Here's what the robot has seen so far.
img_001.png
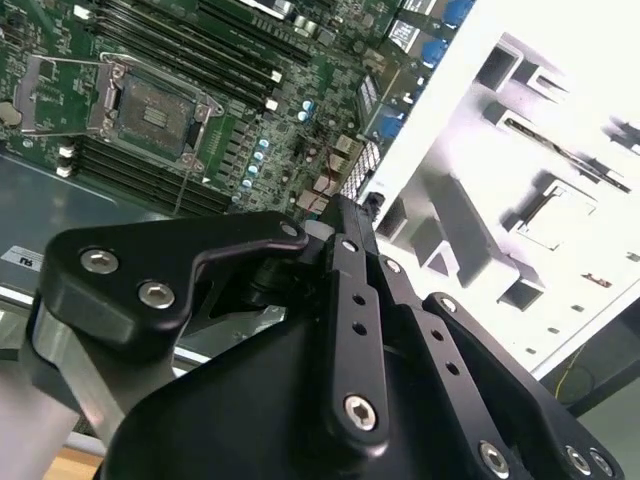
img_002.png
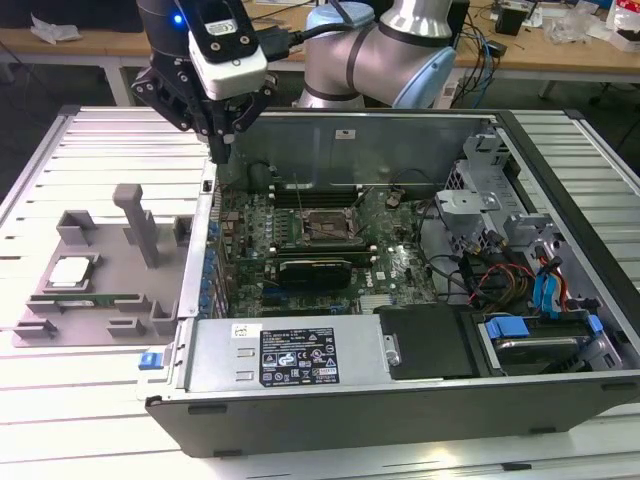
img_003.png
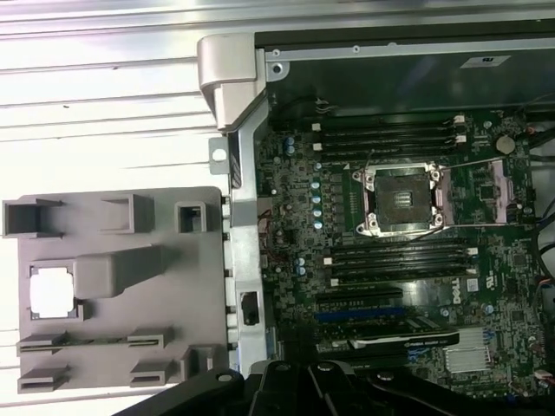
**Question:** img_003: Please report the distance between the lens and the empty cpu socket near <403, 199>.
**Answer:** 14.1 in

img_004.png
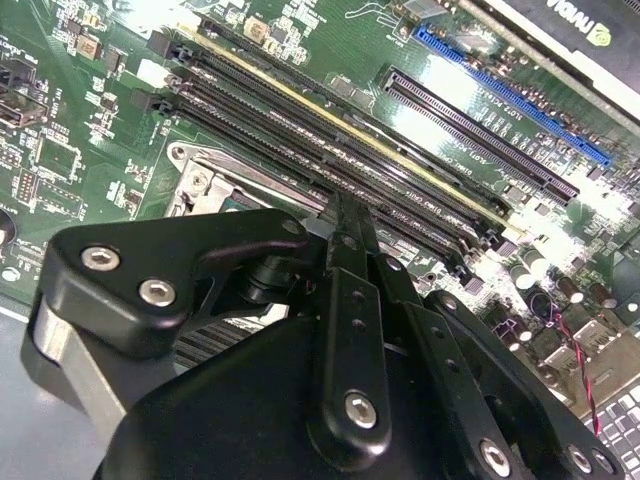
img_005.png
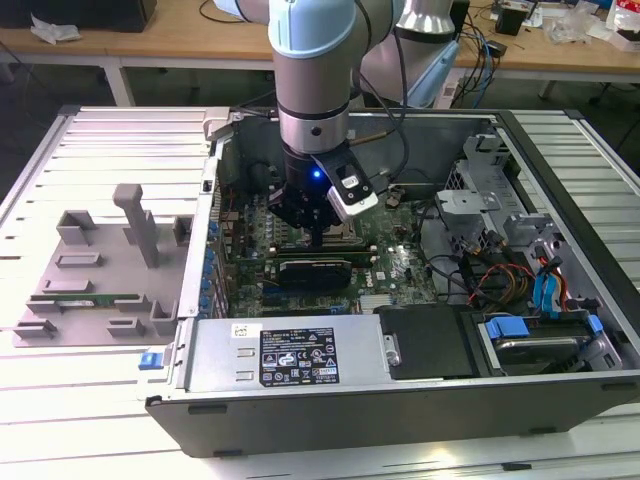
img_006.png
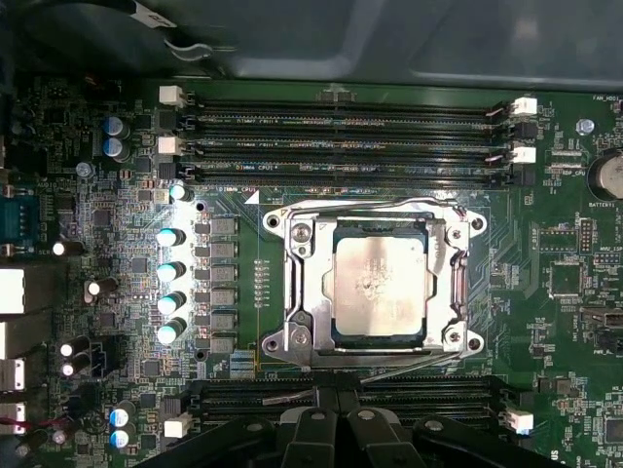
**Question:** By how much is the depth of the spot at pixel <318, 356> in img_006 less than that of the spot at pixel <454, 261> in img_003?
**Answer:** 7.0 in

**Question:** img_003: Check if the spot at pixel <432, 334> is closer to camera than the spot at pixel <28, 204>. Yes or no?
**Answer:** yes

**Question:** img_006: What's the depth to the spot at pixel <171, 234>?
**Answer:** 6.5 in

